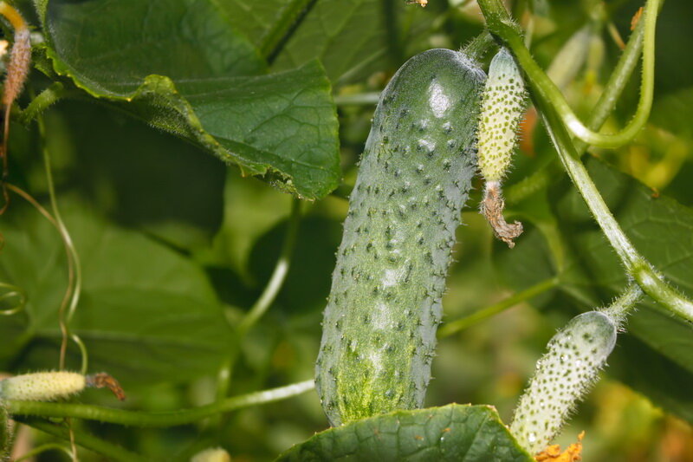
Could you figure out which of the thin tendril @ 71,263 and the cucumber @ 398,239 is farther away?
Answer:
the thin tendril
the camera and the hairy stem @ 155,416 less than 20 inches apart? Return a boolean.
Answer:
true
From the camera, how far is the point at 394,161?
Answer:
13.4 inches
